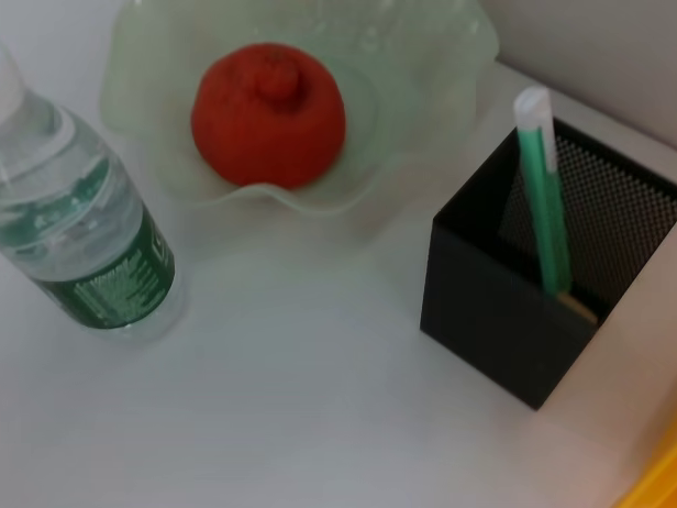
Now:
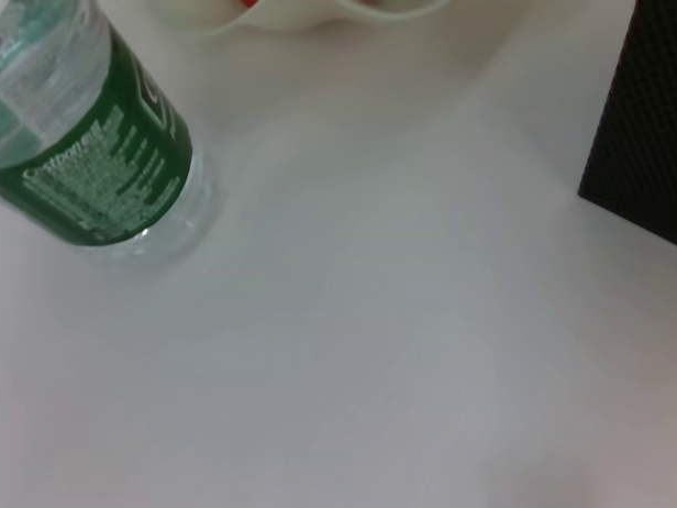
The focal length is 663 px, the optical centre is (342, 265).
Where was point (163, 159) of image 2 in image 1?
[157, 279]
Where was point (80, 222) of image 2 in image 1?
[98, 314]
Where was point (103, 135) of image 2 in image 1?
[128, 266]
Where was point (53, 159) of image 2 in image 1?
[96, 278]
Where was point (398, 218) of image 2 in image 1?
[306, 331]
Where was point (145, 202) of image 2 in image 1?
[141, 305]
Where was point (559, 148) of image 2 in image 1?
[413, 298]
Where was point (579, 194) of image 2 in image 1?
[421, 329]
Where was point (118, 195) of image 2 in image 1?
[127, 299]
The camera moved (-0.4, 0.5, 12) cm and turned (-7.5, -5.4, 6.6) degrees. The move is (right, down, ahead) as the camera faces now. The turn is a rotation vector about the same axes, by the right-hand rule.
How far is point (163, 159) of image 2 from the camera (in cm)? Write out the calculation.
Match in image 1: (157, 279)
Lens distortion: small
Without the rotation = (157, 279) rotated by (7.5, 5.4, -6.6) degrees = (220, 210)
Disparity in x = 220 − 163 = 57 px
Pixels from centre = 220 − 342 = -122 px
Depth = (focal length × move right − pixels from centre × move ahead) / disparity = (663 × (-0.4) − (-122) × 12) / 57 = (-265.2 − (-1464)) / 57 = 1198.8 / 57 = 21.0 cm
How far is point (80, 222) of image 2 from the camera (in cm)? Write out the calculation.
Match in image 1: (98, 314)
Lens distortion: small
Without the rotation = (98, 314) rotated by (7.5, 5.4, -6.6) degrees = (169, 250)
Disparity in x = 169 − 80 = 89 px
Pixels from centre = 169 − 342 = -173 px
Depth = (focal length × move right − pixels from centre × move ahead) / disparity = (663 × (-0.4) − (-173) × 12) / 89 = (-265.2 − (-2076)) / 89 = 1810.8 / 89 = 20.3 cm
